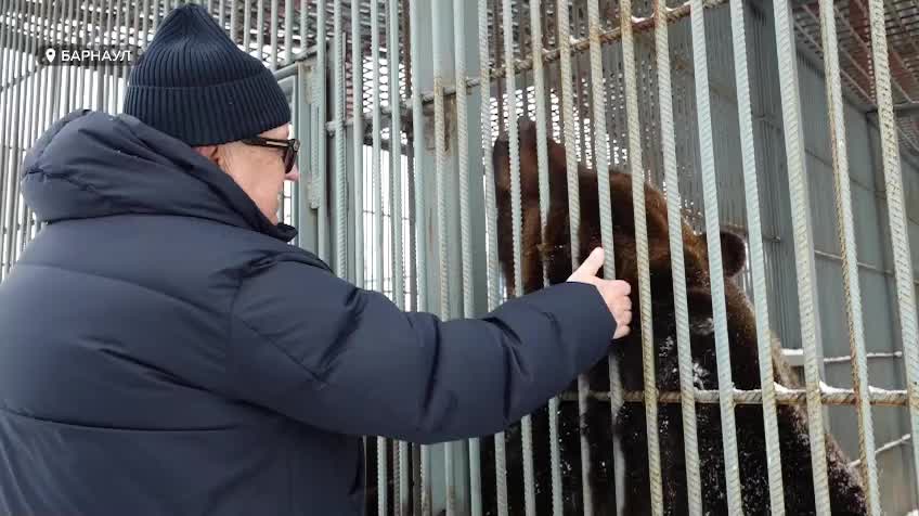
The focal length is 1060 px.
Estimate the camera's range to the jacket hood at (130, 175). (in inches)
~53.4 inches

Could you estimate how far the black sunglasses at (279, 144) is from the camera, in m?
~1.541 meters

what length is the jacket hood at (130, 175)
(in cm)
~35.9 centimeters

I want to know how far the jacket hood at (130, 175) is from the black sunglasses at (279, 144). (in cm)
~25.0 centimeters

